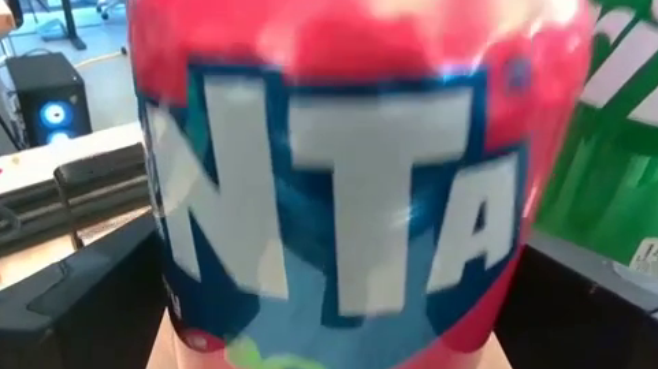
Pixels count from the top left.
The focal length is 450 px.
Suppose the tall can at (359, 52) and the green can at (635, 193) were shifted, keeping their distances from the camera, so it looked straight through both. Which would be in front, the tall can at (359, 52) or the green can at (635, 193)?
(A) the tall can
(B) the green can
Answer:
(A)
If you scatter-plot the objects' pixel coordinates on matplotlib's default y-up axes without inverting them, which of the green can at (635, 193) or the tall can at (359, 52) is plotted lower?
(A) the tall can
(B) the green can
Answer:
(A)
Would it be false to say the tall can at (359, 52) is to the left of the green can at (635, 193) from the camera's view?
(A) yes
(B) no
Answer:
(B)
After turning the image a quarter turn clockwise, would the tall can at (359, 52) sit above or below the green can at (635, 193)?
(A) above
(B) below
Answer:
(A)
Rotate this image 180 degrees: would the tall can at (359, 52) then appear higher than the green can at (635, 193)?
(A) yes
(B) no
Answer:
(B)
